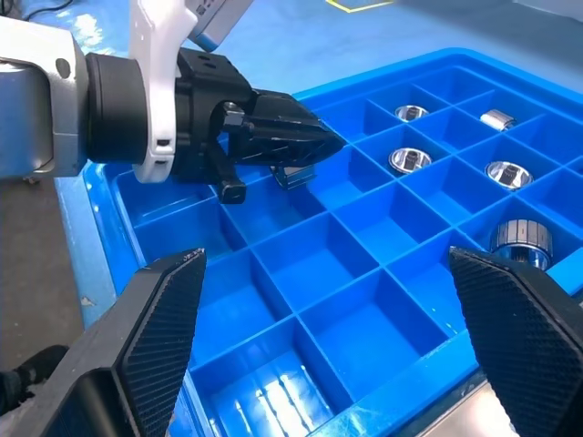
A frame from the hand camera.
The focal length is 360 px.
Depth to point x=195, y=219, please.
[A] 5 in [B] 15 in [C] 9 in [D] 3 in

C

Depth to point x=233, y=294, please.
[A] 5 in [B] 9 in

B

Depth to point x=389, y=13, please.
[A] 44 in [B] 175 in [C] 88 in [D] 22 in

D

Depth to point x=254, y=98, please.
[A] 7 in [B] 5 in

A

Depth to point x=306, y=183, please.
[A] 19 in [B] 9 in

B

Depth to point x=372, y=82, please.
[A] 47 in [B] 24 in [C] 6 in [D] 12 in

D

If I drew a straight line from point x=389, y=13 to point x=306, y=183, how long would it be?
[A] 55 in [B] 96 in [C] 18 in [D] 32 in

C

